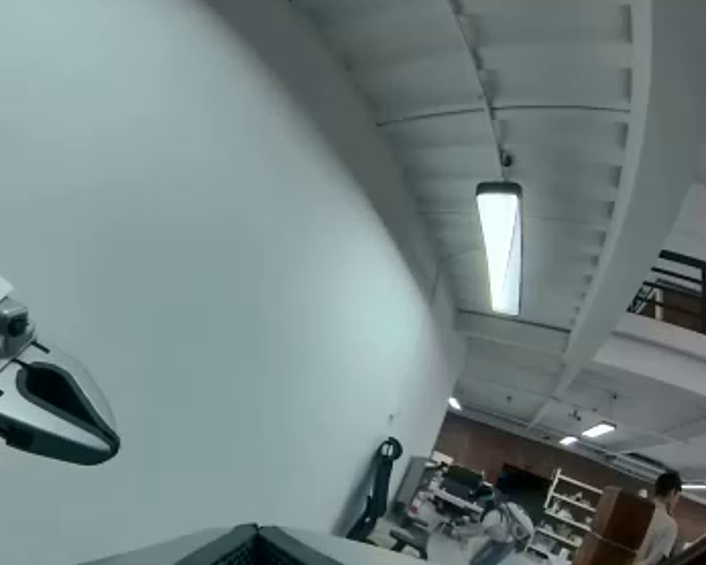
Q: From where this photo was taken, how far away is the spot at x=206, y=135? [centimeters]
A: 80.3
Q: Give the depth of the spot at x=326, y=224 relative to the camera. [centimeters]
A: 128.1
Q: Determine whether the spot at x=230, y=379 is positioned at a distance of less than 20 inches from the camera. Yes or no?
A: no
